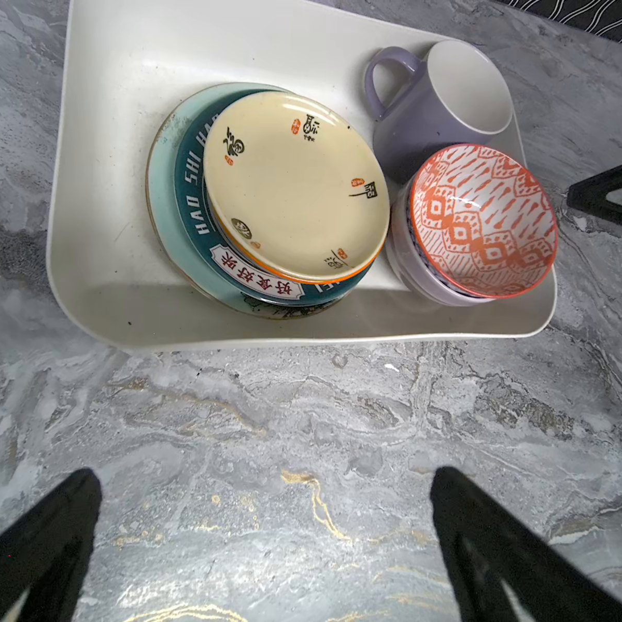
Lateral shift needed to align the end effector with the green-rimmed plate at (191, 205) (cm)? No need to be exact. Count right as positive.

-5

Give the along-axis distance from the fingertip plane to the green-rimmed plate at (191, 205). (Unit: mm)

194

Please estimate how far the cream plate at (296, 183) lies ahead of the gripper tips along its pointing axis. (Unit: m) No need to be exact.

0.23

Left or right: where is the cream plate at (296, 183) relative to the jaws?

right

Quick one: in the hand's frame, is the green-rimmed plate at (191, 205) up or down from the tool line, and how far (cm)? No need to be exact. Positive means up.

3

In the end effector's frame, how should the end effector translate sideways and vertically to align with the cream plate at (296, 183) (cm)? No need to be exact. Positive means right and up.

(3, 4)

